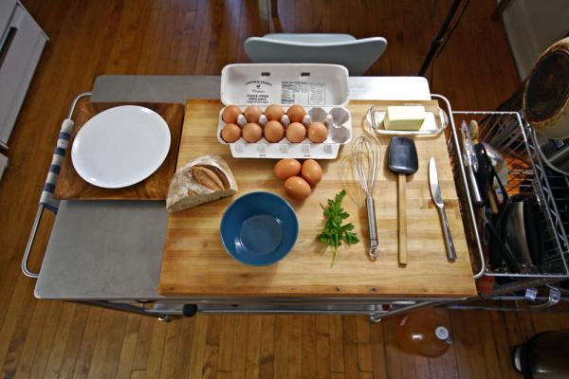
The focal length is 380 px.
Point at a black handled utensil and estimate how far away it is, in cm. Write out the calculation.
Pixel: (402, 169)
Edge pixels: (402, 137), (402, 264)
Size in pixels = 264 - 137 = 127 px
Real size: about 28.9 cm
Depth = focal length * real size / size in pixels = 380 * 28.9 / 127 = 86.5 cm
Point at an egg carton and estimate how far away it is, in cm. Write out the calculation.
Pixel: (299, 149)
Edge pixels: (220, 142), (351, 129)
Size in pixels = sqrt((351 - 220)^2 + (142 - 129)^2) = 132 px
Real size: about 29.9 cm
Depth = focal length * real size / size in pixels = 380 * 29.9 / 132 = 86.1 cm
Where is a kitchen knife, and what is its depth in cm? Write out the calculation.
Pixel: (441, 208)
Edge pixels: (431, 158), (452, 260)
Size in pixels = sqrt((452 - 431)^2 + (260 - 158)^2) = 104 px
Real size: about 23.0 cm
Depth = focal length * real size / size in pixels = 380 * 23.0 / 104 = 84.0 cm
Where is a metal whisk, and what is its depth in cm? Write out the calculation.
Pixel: (368, 180)
Edge pixels: (363, 135), (374, 259)
Size in pixels = sqrt((374 - 363)^2 + (259 - 135)^2) = 124 px
Real size: about 28.9 cm
Depth = focal length * real size / size in pixels = 380 * 28.9 / 124 = 88.6 cm
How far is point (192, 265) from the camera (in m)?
0.80
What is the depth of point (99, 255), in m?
0.91
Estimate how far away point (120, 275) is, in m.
0.89
